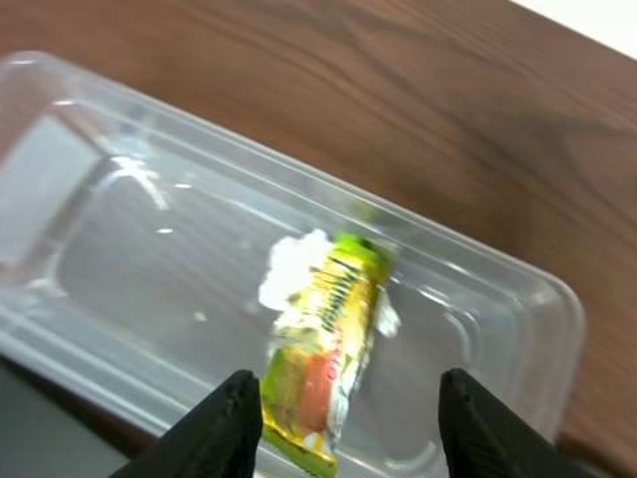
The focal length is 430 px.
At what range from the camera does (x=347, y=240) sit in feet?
0.805

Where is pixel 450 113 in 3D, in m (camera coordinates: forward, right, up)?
(0.334, 0.105, 0.099)

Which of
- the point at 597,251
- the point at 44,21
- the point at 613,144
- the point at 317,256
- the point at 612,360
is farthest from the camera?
the point at 44,21

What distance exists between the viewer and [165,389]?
0.918 feet

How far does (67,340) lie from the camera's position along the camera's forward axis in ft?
0.964

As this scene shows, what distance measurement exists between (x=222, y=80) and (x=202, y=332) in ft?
0.660

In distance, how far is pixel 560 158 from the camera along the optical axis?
31.7 centimetres

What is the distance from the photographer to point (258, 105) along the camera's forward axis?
0.345 metres

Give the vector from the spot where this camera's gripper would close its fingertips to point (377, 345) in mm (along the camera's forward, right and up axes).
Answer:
(185, 34, -36)

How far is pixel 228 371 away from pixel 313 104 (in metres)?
0.209

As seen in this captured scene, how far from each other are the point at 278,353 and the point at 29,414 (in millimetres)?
179

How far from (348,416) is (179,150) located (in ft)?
0.721

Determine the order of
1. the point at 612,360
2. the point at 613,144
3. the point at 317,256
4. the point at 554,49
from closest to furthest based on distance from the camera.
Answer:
the point at 317,256 → the point at 612,360 → the point at 613,144 → the point at 554,49

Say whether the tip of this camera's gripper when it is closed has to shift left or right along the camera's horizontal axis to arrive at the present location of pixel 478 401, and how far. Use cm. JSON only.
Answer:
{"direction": "right", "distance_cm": 2.3}

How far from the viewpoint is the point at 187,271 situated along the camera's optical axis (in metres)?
0.301

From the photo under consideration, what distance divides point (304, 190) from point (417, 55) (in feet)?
0.528

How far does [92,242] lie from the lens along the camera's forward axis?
31.3 cm

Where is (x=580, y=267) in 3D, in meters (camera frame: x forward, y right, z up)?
(0.291, 0.185, -0.020)

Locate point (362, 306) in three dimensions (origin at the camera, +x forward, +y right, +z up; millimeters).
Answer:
(235, 25, -37)

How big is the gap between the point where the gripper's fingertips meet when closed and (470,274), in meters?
0.156

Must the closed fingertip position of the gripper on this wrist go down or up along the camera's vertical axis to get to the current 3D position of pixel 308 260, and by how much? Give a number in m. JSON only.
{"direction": "up", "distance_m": 0.021}

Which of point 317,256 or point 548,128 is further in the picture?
point 548,128

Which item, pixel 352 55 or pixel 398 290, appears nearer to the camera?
pixel 398 290

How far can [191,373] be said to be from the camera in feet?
0.924

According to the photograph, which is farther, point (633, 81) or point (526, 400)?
point (633, 81)

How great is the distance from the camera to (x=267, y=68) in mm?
356

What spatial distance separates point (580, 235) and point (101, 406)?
345mm
